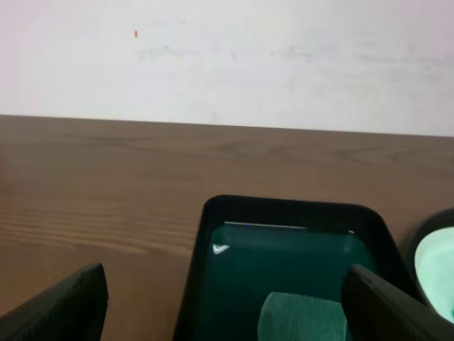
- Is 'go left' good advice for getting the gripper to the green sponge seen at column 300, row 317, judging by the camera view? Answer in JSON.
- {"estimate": "no"}
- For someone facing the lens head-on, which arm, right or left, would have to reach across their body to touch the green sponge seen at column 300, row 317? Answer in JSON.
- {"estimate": "right"}
